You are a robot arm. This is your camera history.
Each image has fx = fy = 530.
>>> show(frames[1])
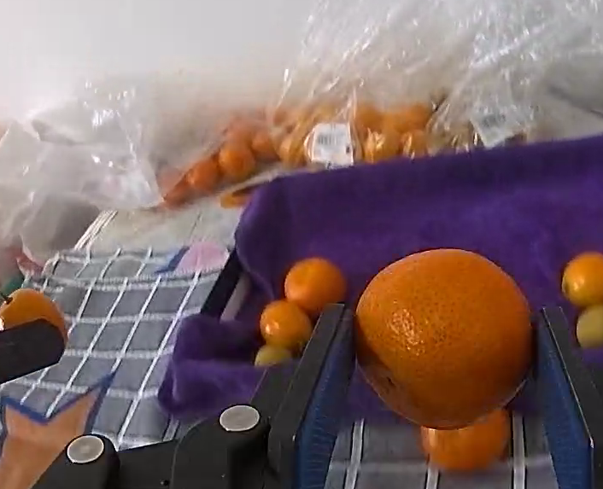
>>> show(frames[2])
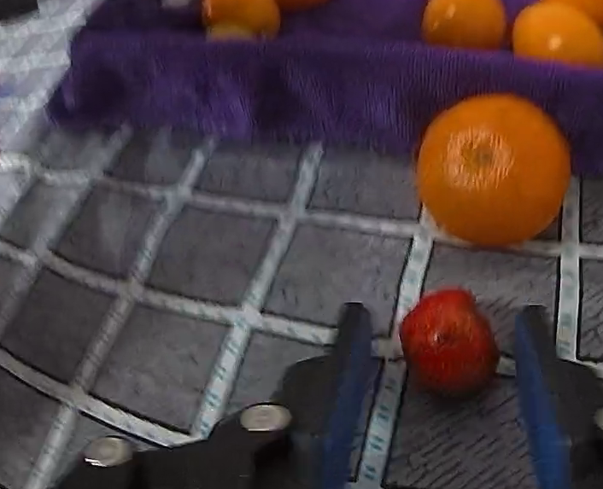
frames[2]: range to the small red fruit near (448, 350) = 110 mm
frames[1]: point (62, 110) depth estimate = 736 mm
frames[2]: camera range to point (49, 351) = 152 mm
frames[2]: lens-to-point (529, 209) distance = 121 mm
